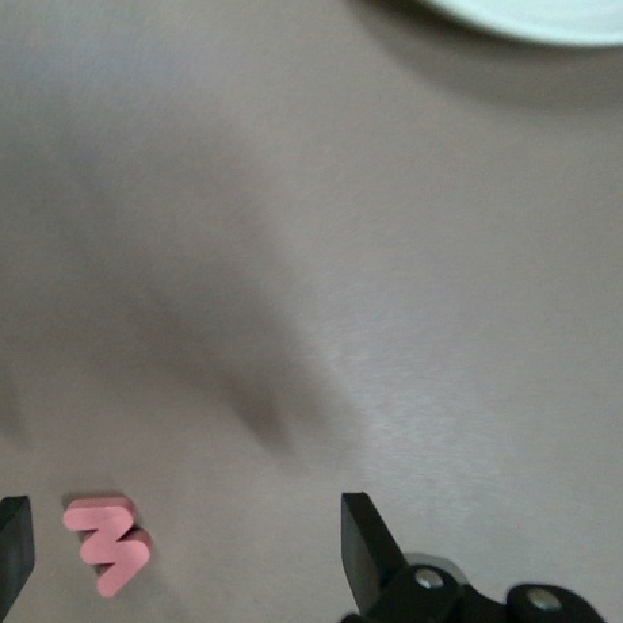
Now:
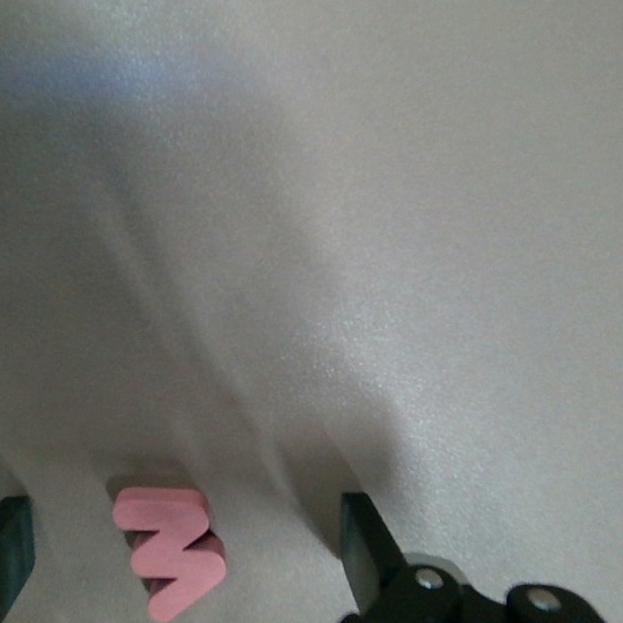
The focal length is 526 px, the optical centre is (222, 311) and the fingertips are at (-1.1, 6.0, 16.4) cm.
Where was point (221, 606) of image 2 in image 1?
[154, 582]
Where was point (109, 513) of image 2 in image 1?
[62, 520]
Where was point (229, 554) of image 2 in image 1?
[155, 542]
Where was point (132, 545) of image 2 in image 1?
[83, 542]
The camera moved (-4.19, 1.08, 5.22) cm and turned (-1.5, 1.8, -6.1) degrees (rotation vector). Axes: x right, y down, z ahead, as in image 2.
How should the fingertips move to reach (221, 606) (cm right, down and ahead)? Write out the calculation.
Same point in image 1: (154, 582)
Lens distortion: small
Without the rotation = (154, 582) rotated by (1.5, -1.8, 6.1) degrees = (111, 557)
Shift in x = 111 - 221 = -110 px
Pixels from centre = 111 - 222 = -111 px
Depth = (focal length * move right - pixels from centre * move ahead) / shift = (526 * (-4.19) - (-111) * 5.22) / (-110) = (-2203.94 - (-579.42)) / (-110) = -1624.52 / (-110) = 14.8 cm
Right of the camera = (x - centre x) * depth / focal length = (221 - 222) * 14.8 / 526 = 0.0 cm
Down from the camera = (y - centre y) * depth / focal length = (606 - 311) * 14.8 / 526 = 8.3 cm
Offset = (right, down, depth) - fingertips = (0.0, 8.3, 14.8) - (-1.1, 6.0, 16.4) = (1.1, 2.3, -1.6) cm
Is that point where the fingertips would close? no
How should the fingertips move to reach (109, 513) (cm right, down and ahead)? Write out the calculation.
Same point in image 1: (62, 520)
Lens distortion: small
Without the rotation = (62, 520) rotated by (1.5, -1.8, 6.1) degrees = (25, 487)
Shift in x = 25 - 109 = -84 px
Pixels from centre = 25 - 222 = -197 px
Depth = (focal length * move right - pixels from centre * move ahead) / shift = (526 * (-4.19) - (-197) * 5.22) / (-84) = (-2203.94 - (-1028.34)) / (-84) = -1175.6 / (-84) = 14.0 cm
Right of the camera = (x - centre x) * depth / focal length = (109 - 222) * 14.0 / 526 = -3.0 cm
Down from the camera = (y - centre y) * depth / focal length = (513 - 311) * 14.0 / 526 = 5.4 cm
Offset = (right, down, depth) - fingertips = (-3.0, 5.4, 14.0) - (-1.1, 6.0, 16.4) = (-1.9, -0.6, -2.4) cm
Is that point where the fingertips would close? yes
